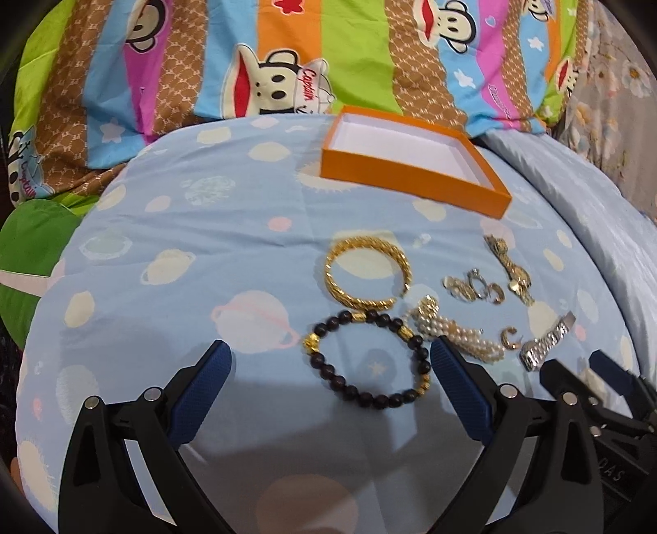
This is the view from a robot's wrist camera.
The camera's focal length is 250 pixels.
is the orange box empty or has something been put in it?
The orange box is empty.
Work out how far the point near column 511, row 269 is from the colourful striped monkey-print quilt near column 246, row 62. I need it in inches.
19.9 inches
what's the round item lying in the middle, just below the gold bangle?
It's a bracelet of dark beads with a few gold accents.
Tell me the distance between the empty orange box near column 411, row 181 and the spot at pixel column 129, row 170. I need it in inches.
13.7 inches
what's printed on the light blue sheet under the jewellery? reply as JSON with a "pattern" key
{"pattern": "planets and stars"}
